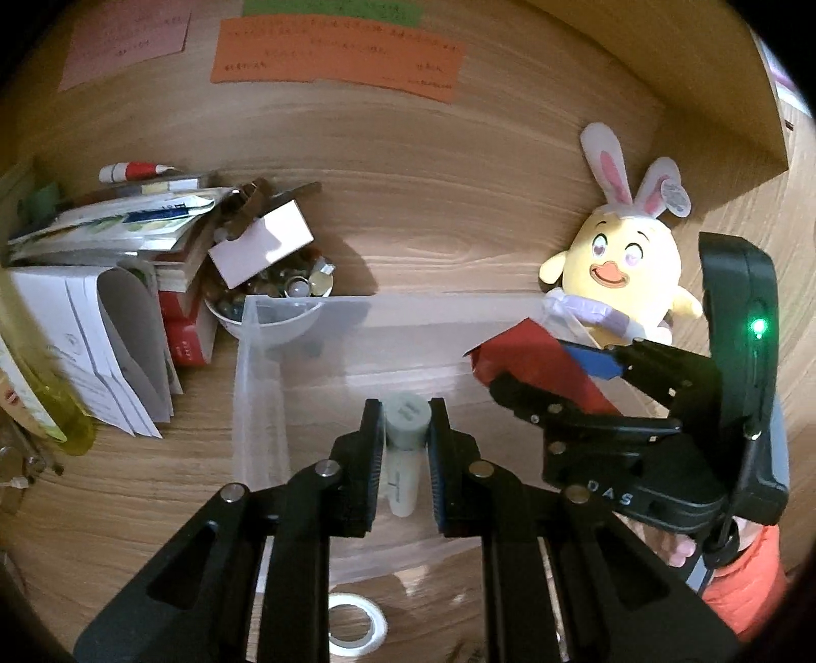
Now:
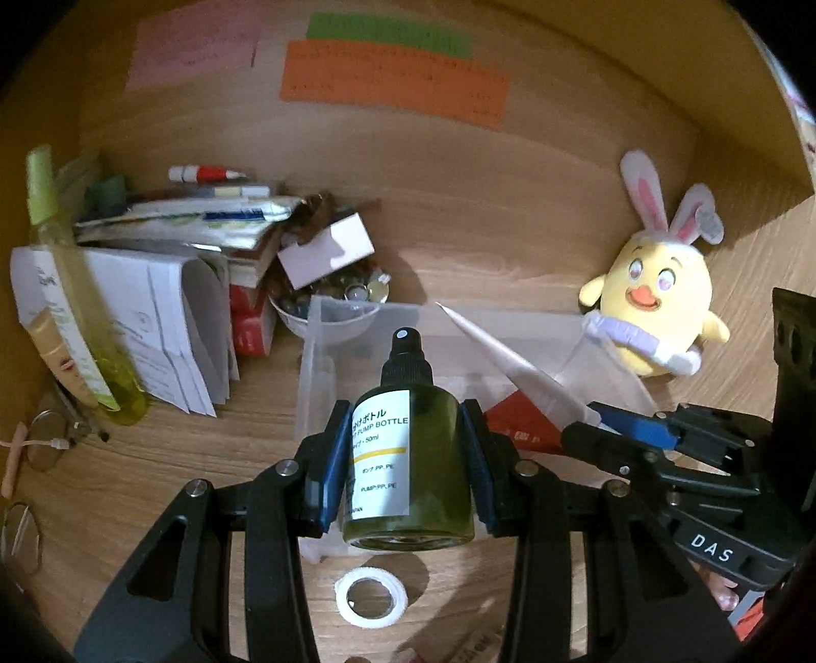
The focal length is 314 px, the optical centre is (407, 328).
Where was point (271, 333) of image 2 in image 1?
[211, 339]
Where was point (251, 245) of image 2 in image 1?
[171, 245]
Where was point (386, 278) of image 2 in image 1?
[330, 269]
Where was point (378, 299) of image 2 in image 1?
[321, 293]
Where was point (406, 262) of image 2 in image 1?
[353, 249]
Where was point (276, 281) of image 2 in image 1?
[211, 282]
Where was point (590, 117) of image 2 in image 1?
[550, 89]
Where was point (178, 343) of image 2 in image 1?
[108, 364]
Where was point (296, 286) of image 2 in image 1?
[231, 285]
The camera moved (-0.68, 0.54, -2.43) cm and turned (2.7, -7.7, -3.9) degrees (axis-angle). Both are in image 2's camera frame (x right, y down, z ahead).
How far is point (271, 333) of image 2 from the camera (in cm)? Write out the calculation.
Match in image 1: (211, 339)
Lens distortion: too large to triangulate
Depth by eye ≈ 26.2 cm
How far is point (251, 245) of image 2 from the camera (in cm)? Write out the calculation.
Match in image 1: (171, 245)
Lens distortion: too large to triangulate
Depth by eye ≈ 15.8 cm
